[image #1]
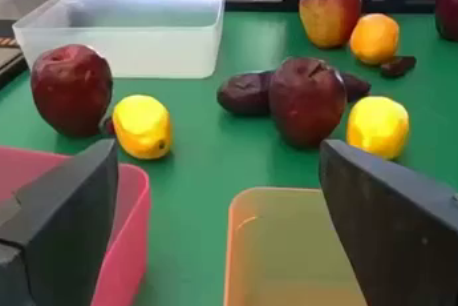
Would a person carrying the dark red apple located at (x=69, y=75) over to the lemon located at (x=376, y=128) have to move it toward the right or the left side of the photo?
right
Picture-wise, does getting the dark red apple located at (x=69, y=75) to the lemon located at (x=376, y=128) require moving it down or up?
down
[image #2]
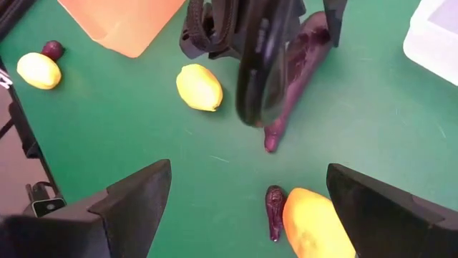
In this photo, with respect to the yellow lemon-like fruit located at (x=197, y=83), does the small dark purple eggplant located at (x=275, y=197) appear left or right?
right
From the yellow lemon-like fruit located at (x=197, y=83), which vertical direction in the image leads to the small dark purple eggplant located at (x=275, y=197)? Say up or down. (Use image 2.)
down
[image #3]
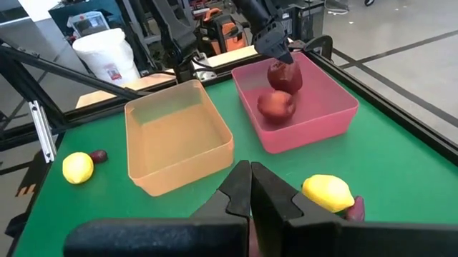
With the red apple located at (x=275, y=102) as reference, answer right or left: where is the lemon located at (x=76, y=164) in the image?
left
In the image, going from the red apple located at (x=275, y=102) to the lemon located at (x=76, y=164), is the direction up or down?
down
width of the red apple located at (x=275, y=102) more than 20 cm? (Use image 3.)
no
